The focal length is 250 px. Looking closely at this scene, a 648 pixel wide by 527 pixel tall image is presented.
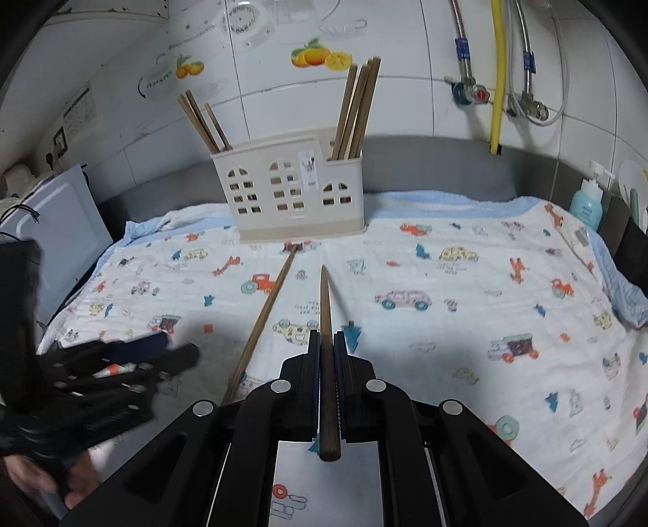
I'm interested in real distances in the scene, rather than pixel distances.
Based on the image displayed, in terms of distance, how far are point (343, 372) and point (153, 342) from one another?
172 millimetres

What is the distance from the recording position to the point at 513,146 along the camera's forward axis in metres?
0.333

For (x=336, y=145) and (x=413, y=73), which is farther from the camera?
(x=413, y=73)

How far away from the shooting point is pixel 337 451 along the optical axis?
6.8 cm

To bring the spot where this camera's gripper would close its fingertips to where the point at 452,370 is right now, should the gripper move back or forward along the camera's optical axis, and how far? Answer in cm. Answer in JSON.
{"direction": "forward", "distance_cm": 4.5}

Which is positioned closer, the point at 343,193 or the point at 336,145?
the point at 336,145

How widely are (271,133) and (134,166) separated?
0.357 meters

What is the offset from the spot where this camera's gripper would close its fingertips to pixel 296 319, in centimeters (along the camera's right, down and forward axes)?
(-2.7, 0.6, 11.1)

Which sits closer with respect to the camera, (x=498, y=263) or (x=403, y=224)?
(x=498, y=263)

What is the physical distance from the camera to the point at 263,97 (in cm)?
34.4

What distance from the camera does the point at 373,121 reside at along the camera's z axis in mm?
361

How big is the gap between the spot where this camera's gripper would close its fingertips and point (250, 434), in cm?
7.6

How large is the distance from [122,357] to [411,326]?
9.87 inches

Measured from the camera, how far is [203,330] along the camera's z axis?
24.2 centimetres

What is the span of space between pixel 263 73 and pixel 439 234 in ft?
1.279

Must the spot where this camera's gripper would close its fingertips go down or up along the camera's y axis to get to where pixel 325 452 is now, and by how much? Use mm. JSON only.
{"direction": "down", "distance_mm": 22}

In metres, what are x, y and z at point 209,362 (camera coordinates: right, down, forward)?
(-0.109, 0.083, 0.211)

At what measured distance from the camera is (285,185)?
0.980 feet

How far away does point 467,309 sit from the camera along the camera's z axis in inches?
8.59

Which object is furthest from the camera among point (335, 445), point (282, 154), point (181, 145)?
point (181, 145)

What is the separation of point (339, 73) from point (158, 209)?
1.540 feet

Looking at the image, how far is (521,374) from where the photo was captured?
5.99 inches

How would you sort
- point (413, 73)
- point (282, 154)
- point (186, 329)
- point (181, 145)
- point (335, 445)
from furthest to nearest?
point (181, 145) → point (413, 73) → point (282, 154) → point (186, 329) → point (335, 445)

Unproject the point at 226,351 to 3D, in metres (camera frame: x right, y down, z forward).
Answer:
(-0.093, 0.073, 0.219)

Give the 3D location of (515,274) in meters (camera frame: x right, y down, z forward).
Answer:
(0.235, -0.002, 0.239)

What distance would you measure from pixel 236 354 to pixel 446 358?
0.188 m

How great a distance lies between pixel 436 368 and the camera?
0.179 metres
